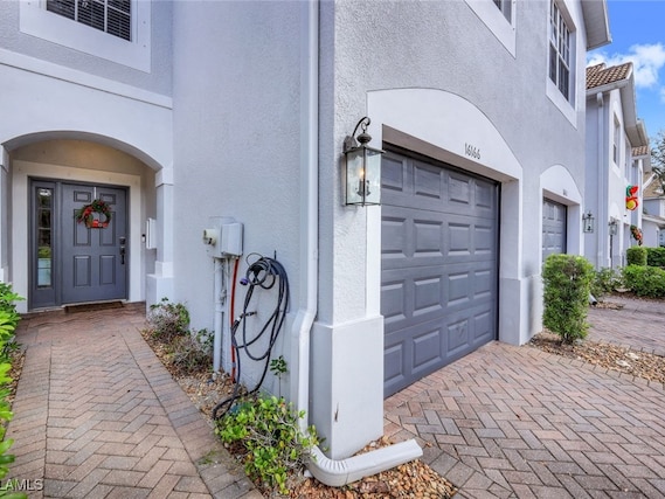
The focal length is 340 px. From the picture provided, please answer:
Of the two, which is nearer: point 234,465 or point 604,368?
point 234,465

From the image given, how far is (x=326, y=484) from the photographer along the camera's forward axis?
2198 mm

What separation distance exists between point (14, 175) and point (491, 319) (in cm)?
823

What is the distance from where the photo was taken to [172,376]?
367 cm

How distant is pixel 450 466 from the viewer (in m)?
2.37

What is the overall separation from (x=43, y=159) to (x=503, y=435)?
8.07 m

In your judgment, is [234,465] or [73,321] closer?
[234,465]

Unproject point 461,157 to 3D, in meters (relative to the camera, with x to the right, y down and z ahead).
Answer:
(1.40, -1.01, 3.71)

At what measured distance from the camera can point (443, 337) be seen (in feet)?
13.3

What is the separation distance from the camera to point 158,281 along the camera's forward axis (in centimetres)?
546

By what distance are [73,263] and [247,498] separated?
6.50 metres

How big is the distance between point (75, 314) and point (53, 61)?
398cm

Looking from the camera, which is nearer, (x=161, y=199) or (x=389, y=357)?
(x=389, y=357)

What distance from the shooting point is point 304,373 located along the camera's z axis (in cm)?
246

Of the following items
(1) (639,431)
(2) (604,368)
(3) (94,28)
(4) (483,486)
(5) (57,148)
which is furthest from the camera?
(5) (57,148)

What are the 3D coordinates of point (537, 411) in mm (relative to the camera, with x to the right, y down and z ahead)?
(1880, 1491, 3116)

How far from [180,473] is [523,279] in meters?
4.81

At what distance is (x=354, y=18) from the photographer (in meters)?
2.51

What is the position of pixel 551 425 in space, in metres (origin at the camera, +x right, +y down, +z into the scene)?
(1.86, 1.50, 2.89)

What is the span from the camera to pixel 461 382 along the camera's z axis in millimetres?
3689

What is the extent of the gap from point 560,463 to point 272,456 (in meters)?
2.03

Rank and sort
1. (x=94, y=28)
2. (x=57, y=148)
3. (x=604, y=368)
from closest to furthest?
(x=604, y=368) < (x=94, y=28) < (x=57, y=148)

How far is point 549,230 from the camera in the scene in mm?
6621
